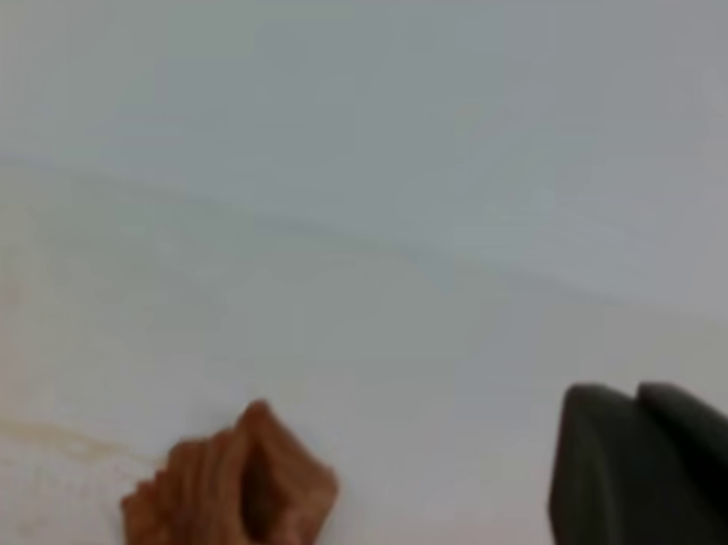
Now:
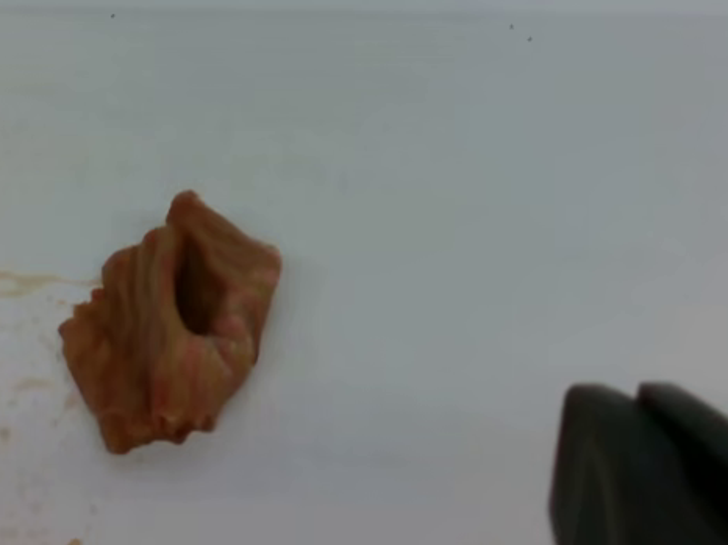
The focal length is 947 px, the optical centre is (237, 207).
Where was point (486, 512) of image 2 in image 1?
out of view
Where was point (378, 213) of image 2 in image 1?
[432, 450]
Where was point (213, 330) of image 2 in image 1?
[269, 541]
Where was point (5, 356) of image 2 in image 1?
[67, 517]
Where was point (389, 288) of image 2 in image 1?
[431, 528]
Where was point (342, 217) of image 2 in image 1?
[397, 447]
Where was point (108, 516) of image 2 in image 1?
out of view
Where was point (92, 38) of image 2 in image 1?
[196, 222]
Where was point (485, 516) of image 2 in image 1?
out of view
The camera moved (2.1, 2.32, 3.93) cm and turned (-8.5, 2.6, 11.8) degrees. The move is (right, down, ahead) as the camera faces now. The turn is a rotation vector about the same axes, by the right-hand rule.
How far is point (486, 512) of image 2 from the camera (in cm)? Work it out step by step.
In image 1: out of view, so can't triangulate
Depth ≈ 30.1 cm
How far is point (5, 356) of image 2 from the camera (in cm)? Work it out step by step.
In image 1: (67, 517)
Lens distortion: small
Without the rotation = (67, 517) rotated by (8.5, -2.6, -11.8) degrees = (81, 401)
Parallax in x = 81 - 5 = 76 px
Pixels from centre = 81 - 237 = -156 px
Depth = (focal length * move right - pixels from centre * move ahead) / parallax = (947 * 2.1 - (-156) * 3.93) / 76 = (1988.7 - (-613.08)) / 76 = 2601.78 / 76 = 34.2 cm
